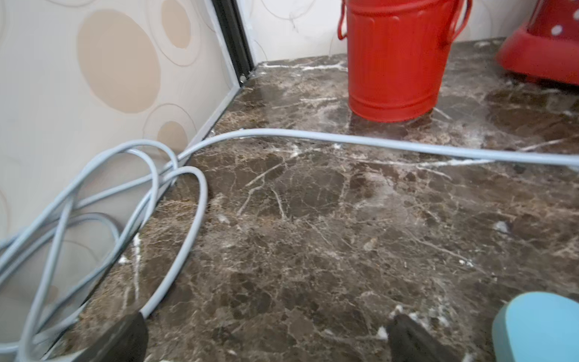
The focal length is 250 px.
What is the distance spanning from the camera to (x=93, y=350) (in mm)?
67

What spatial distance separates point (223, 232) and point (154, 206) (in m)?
0.10

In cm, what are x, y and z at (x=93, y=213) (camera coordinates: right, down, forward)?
(-21.5, 3.3, 25.2)

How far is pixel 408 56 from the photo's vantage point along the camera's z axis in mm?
226

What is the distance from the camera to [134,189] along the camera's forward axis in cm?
28.1

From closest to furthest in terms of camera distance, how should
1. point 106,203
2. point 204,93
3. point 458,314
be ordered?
point 458,314
point 106,203
point 204,93

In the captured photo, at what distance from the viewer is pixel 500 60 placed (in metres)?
0.27

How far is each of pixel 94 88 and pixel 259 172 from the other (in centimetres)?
19.8

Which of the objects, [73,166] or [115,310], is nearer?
[115,310]

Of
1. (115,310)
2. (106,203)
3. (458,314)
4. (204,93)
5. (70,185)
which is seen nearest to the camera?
(458,314)

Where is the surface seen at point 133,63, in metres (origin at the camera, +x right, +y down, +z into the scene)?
(-0.192, -0.134, 0.290)

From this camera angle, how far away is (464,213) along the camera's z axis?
191 mm

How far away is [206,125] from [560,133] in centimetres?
41.2

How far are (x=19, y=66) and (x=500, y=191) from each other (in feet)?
1.30

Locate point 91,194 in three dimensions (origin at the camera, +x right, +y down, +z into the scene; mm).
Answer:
(-212, 14, 247)

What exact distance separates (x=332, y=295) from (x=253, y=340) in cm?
5.9

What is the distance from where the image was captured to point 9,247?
19.3 cm

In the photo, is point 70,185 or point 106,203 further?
point 106,203

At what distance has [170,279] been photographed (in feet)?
0.62

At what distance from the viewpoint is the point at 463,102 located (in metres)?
0.27

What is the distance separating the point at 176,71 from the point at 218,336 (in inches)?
13.19

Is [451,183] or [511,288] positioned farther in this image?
[451,183]

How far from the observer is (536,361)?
0.12 meters
